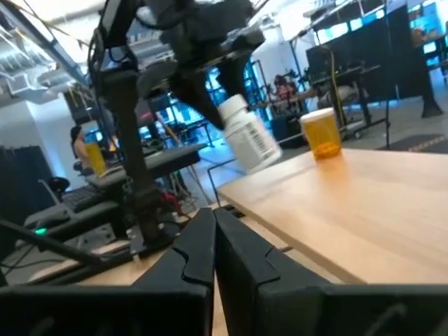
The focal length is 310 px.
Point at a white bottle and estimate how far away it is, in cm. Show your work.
Pixel: (257, 151)
Opposite edges: (223, 102), (267, 165)
Apparent size = √((267 - 223)² + (165 - 102)²) = 77 px
True size ≈ 9.5 cm
Distance = focal length · true size / apparent size = 310 · 9.5 / 77 = 38.2 cm
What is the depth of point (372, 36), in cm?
379.5
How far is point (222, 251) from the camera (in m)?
0.09
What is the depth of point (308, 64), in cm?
436.6
